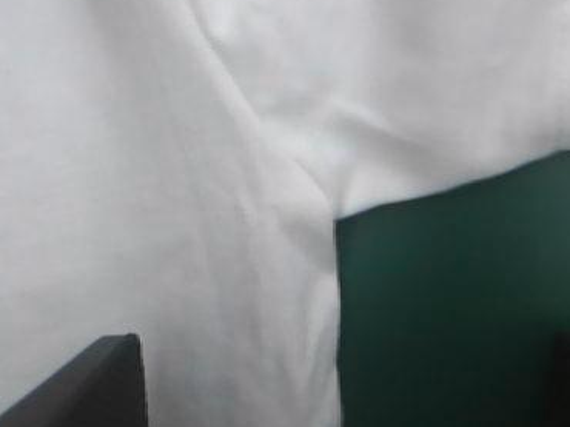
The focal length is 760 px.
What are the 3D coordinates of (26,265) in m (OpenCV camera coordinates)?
(-0.049, 0.010, 0.149)

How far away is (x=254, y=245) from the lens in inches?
5.64

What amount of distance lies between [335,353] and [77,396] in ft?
0.177

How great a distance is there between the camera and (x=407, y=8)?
5.35 inches

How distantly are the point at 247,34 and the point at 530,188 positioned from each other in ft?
0.195

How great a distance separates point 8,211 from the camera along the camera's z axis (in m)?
0.150

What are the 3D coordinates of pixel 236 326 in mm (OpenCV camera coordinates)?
(-9, 21, 144)

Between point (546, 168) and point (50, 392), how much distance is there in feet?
0.284

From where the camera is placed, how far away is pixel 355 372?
0.139 metres

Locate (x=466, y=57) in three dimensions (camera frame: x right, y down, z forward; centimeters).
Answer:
(3.2, -2.8, 13.3)

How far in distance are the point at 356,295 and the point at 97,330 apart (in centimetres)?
5.0

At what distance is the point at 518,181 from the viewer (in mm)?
131

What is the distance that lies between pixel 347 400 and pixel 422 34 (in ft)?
0.222

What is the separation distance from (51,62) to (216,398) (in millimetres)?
72

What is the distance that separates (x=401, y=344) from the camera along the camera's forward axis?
0.137 m

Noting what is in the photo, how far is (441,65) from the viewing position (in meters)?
0.134

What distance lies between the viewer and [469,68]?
133mm

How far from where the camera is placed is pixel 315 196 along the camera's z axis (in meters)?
0.140
